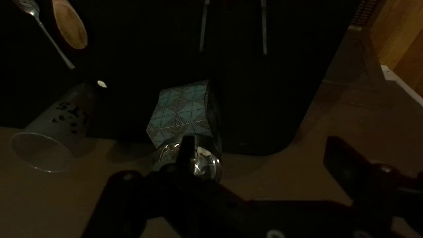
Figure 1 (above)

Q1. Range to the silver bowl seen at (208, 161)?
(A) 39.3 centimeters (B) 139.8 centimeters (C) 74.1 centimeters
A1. (A)

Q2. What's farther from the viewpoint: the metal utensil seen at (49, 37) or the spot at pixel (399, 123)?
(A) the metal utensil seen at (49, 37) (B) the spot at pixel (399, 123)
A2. (B)

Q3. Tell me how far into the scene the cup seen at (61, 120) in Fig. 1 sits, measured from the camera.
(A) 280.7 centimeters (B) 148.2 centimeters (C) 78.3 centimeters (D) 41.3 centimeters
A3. (D)

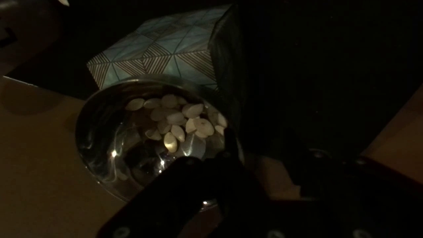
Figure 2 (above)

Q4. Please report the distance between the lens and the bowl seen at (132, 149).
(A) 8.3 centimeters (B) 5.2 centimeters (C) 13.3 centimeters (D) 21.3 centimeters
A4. (D)

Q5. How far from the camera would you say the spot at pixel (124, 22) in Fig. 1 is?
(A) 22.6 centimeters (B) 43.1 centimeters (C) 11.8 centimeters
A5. (B)

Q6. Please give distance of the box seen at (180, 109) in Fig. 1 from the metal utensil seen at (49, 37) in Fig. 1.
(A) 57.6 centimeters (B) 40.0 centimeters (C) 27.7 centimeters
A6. (C)

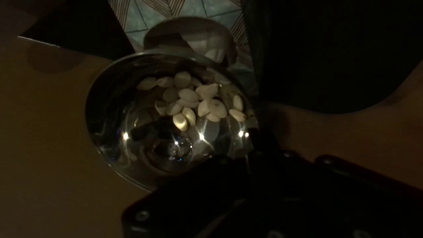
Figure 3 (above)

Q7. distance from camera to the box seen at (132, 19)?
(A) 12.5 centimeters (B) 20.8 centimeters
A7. (B)

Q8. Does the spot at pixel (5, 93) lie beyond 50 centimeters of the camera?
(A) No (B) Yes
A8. (A)

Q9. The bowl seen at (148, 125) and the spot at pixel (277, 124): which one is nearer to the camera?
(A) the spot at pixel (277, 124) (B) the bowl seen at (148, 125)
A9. (B)

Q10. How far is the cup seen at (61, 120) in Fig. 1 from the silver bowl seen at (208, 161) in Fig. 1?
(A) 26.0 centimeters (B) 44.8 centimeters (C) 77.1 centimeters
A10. (A)

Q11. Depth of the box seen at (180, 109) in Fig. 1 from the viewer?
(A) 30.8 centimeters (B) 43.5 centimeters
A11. (B)

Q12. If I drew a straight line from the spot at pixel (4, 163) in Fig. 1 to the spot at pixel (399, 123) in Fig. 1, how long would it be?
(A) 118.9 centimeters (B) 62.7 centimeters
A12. (A)

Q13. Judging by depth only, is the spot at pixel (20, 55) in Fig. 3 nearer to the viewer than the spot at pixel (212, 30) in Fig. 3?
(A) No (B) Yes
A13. (A)

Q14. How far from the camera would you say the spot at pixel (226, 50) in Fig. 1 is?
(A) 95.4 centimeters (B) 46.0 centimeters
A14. (B)

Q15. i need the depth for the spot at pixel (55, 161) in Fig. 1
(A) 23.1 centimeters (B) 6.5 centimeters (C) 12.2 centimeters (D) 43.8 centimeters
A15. (D)

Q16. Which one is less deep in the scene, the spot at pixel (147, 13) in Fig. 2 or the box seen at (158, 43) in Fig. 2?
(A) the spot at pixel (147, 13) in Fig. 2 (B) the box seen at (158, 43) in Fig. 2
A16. (B)

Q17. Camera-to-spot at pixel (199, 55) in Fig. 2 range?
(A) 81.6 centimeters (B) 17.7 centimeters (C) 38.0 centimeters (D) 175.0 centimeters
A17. (B)

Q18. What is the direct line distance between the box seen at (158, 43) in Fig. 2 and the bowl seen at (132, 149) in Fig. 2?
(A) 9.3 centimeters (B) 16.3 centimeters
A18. (A)

